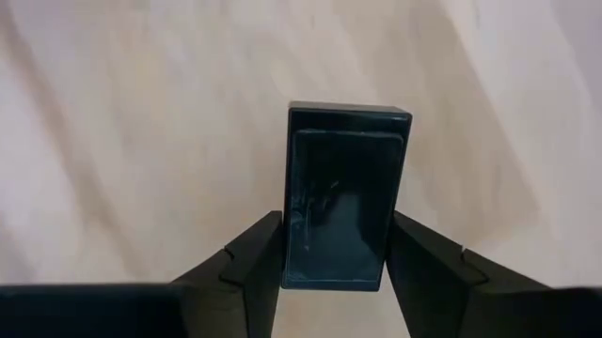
Edge to edge, how wide is the small dark rectangular block in centimetres? No need to be exact.
Answer: 3 cm
Longest visible extent of the small dark rectangular block in centimetres? No need to be exact.
Answer: 6 cm
